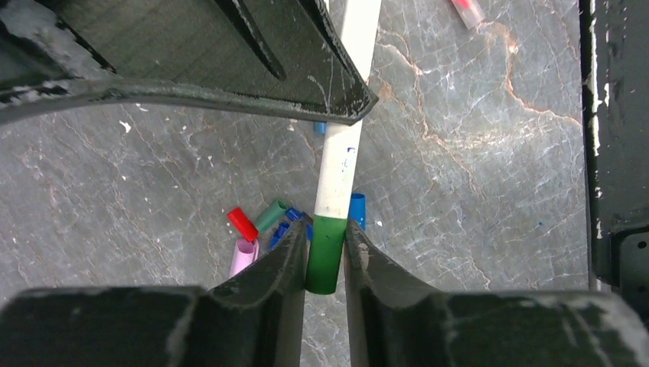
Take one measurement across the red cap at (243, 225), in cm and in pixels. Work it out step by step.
Physical span ≈ 3.1 cm
Opposite edges: (232, 210), (254, 239)
Apparent span = √((254 - 232)² + (239 - 210)²) = 36 px
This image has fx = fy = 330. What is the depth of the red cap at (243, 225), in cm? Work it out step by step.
Distance from the camera = focal length × physical span / apparent span = 330 × 3.1 / 36 = 28.4 cm
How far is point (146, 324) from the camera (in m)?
0.033
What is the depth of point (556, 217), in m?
0.262
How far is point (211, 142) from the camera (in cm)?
27.3
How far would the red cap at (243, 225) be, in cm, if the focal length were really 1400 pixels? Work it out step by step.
Distance from the camera = focal length × physical span / apparent span = 1400 × 3.1 / 36 = 120.6 cm
